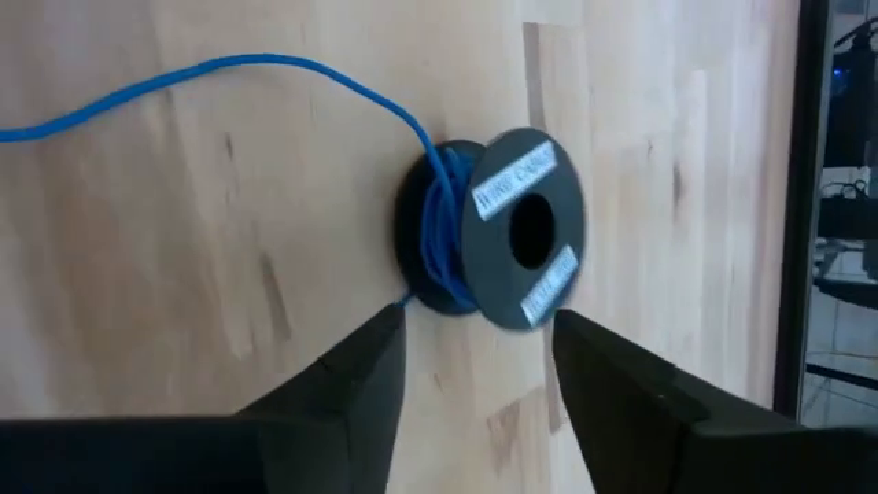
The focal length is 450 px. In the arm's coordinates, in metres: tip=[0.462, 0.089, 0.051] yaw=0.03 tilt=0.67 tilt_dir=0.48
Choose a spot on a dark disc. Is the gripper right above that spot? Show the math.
Dark disc: at (428, 290)
Where the gripper would land: (378, 291)
Offset right in the image: about 0.018 m
Offset up in the image: about -0.001 m
Image right, in the arm's axes = (cos(yaw), sin(yaw)) = (cos(0.03), sin(0.03)) = (1.000, 0.030)
Image up, in the arm's axes = (-sin(yaw), cos(yaw)) = (-0.030, 1.000)
Move = offset right * image right + offset up * image up = 0.018 * (1.000, 0.030) + (-0.001) * (-0.030, 1.000) = (0.018, 0.000) m
Goal = tip + move = (0.462, 0.089) + (0.018, 0.000) = (0.480, 0.089) m
Length of the move = sqrt(0.018^2 + 0.000^2) = 0.018 m
Lined up (within 0.02 m)? 0.018 < 0.02, so yes
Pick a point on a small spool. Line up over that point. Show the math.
Small spool: at (523, 221)
Where the gripper would land: (378, 291)
Offset right in the image: about 0.042 m
Offset up in the image: about 0.024 m
Image right, in the arm's axes = (cos(yaw), sin(yaw)) = (cos(0.03), sin(0.03)) = (1.000, 0.030)
Image up, in the arm's axes = (-sin(yaw), cos(yaw)) = (-0.030, 1.000)
Move = offset right * image right + offset up * image up = 0.042 * (1.000, 0.030) + 0.024 * (-0.030, 1.000) = (0.041, 0.025) m
Goal = tip + move = (0.462, 0.089) + (0.041, 0.025) = (0.503, 0.114) m
Length of the move = sqrt(0.041^2 + 0.025^2) = 0.048 m
Lined up to begin with (within 0.02 m)? 0.048 >= 0.02, so no
